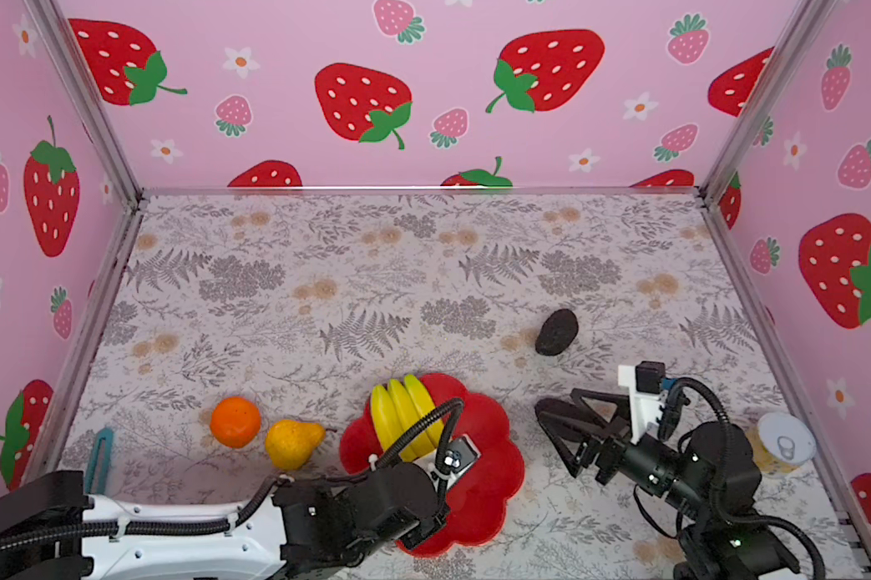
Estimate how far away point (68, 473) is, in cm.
46.6
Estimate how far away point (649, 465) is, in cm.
69.7
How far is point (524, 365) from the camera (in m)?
0.997
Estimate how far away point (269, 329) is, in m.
1.042
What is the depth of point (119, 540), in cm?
46.1
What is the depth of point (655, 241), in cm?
116.9
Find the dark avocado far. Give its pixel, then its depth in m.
(558, 330), 0.995 m
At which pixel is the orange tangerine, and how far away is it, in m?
(235, 421), 0.871 m
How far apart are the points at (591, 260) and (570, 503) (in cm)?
45.5
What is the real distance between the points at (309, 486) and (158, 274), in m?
0.644
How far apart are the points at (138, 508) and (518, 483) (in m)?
0.518
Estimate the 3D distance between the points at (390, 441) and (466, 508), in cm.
14.1
